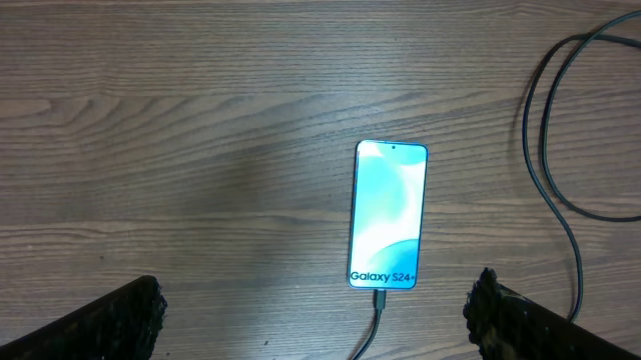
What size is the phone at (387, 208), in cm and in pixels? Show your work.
True span ~ 15.6 cm
Edges: (380, 288), (393, 142)
Span in the image = sqrt((393 - 380)**2 + (288 - 142)**2) = 147 px
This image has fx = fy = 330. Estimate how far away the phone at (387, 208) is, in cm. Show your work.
Depth = focal length * true span / span in the image = 330 * 15.6 / 147 = 35.0 cm
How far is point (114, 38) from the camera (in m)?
0.316
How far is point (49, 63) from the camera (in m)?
0.313
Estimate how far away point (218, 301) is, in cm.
34.7
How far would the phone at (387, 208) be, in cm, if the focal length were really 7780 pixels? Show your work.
Depth = focal length * true span / span in the image = 7780 * 15.6 / 147 = 825.6 cm
